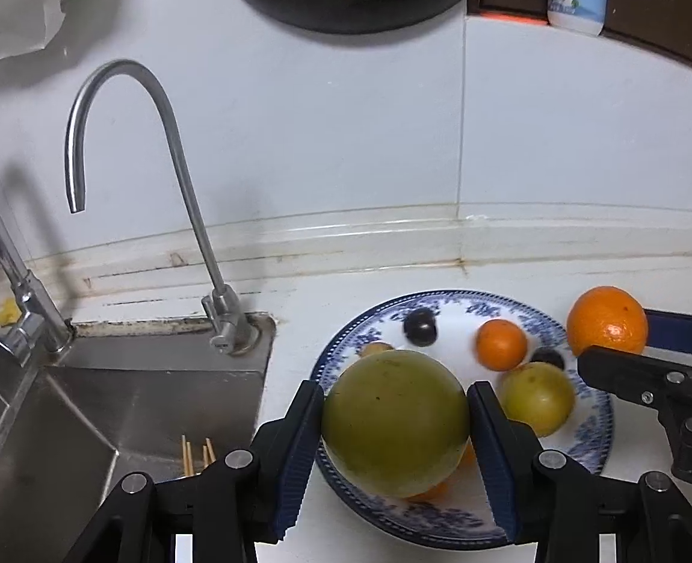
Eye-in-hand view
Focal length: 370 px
range the spot at column 177, row 185 to the spot at column 635, row 189 (cm) ... 50.0
the spot at column 177, row 185 camera range (cm) ... 34.5
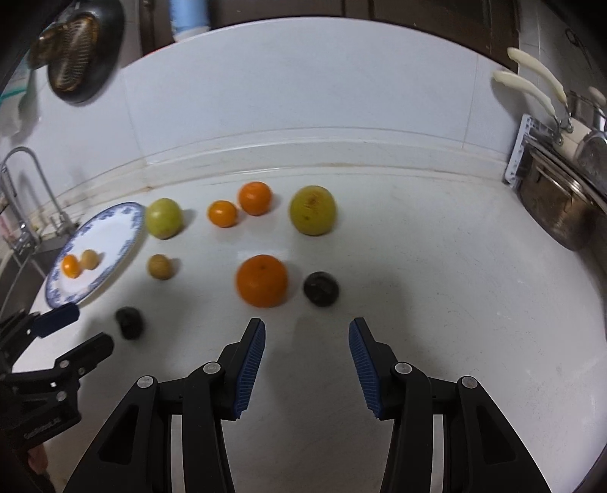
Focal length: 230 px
range the spot at column 320, row 201 to the spot at column 223, row 374 (cm) ... 17.1
the spot at column 352, row 446 camera range (cm) ... 10.9
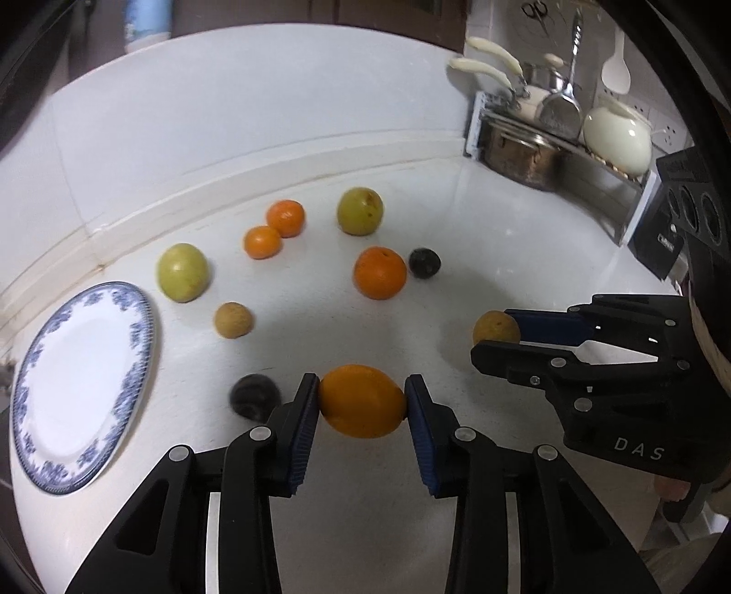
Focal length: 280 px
range the spot at column 381, row 73 to the spot at column 337, row 283 (cm) ... 36.6
the spot at column 337, row 283 camera range (cm) ... 23.0
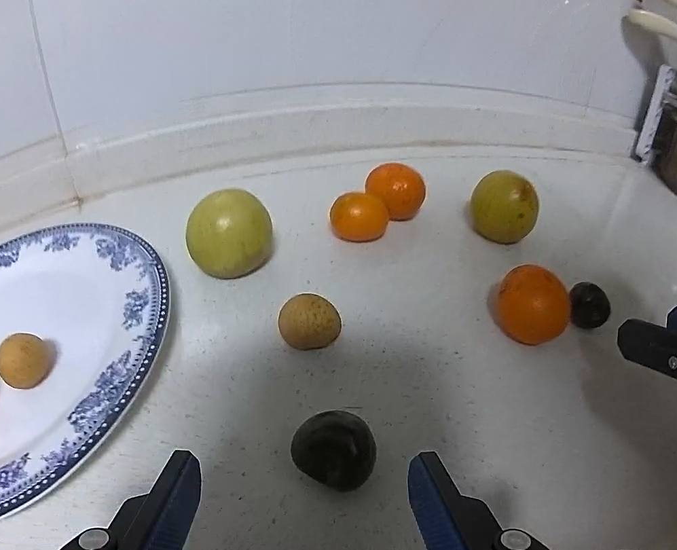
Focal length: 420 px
range the spot at column 254, row 235 to the spot at column 145, row 540 (cm) ... 16.9
the spot at column 254, row 235 camera range (cm) ... 21.7
